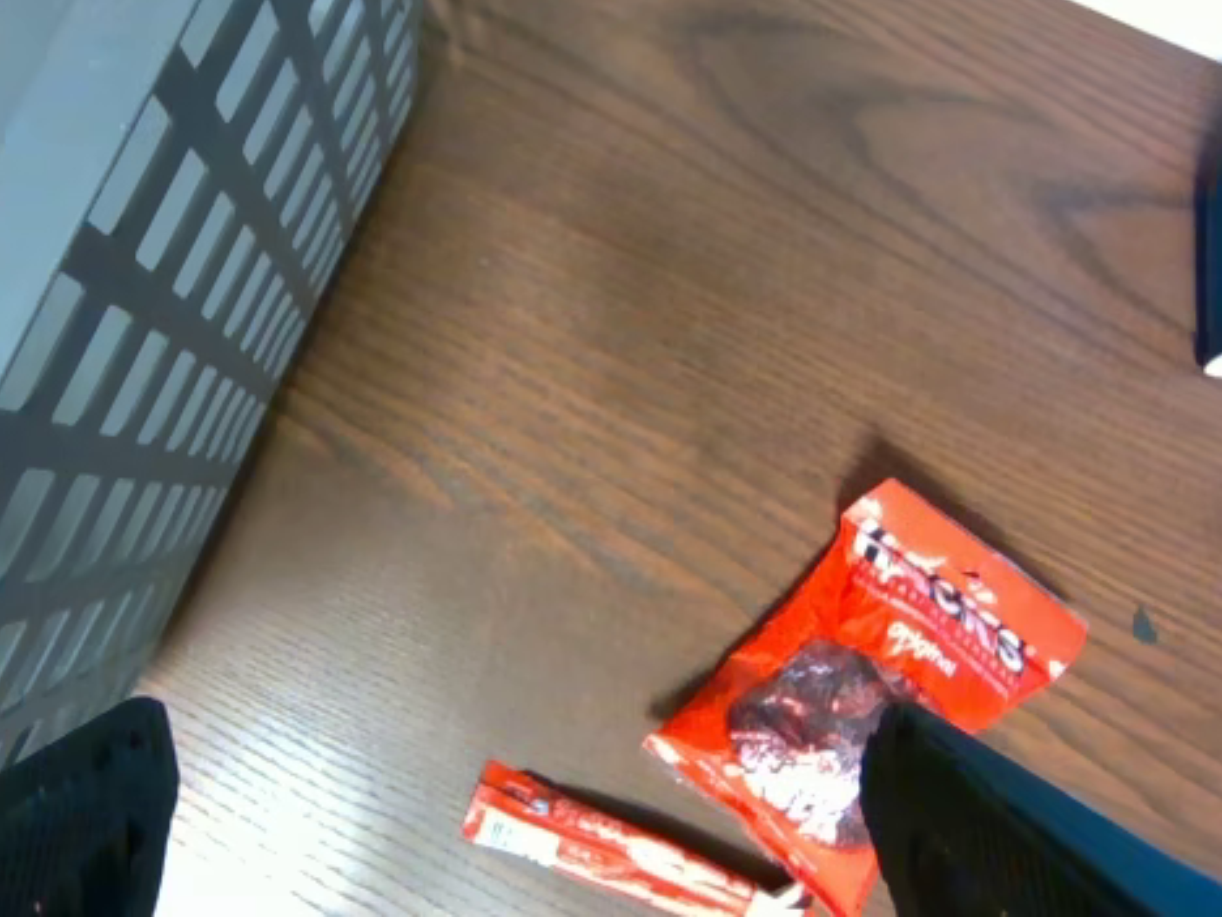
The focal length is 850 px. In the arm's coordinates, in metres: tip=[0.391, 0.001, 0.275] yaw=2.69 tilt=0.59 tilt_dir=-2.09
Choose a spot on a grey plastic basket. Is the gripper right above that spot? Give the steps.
Grey plastic basket: pixel (22, 265)
Going straight down, the gripper lands at: (478, 609)
Offset right in the image ≈ -0.069 m
Offset up in the image ≈ 0.061 m
Image right, in the arm's axes = (cos(yaw), sin(yaw)) = (cos(2.69), sin(2.69)) = (-0.900, 0.436)
Image up, in the arm's axes = (-sin(yaw), cos(yaw)) = (-0.436, -0.900)
Move = offset right * image right + offset up * image up = -0.069 * (-0.900, 0.436) + 0.061 * (-0.436, -0.900) = (0.036, -0.085) m
New position = tip + move = (0.391, 0.001) + (0.036, -0.085) = (0.427, -0.084) m
Distance to move = sqrt(0.036^2 + (-0.085)^2) = 0.092 m
Lined up (within 0.02 m)? 0.092 >= 0.02, so no
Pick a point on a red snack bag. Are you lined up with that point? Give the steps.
Red snack bag: pixel (915, 617)
Going straight down, the gripper lands at: (478, 609)
Offset right in the image ≈ 0.178 m
Offset up in the image ≈ 0.000 m
Image right, in the arm's axes = (cos(yaw), sin(yaw)) = (cos(2.69), sin(2.69)) = (-0.900, 0.436)
Image up, in the arm's axes = (-sin(yaw), cos(yaw)) = (-0.436, -0.900)
Move = offset right * image right + offset up * image up = 0.178 * (-0.900, 0.436) + 0.000 * (-0.436, -0.900) = (-0.160, 0.078) m
New position = tip + move = (0.391, 0.001) + (-0.160, 0.078) = (0.231, 0.079) m
Distance to move = sqrt((-0.160)^2 + 0.078^2) = 0.178 m
Lined up (within 0.02 m)? 0.178 >= 0.02, so no
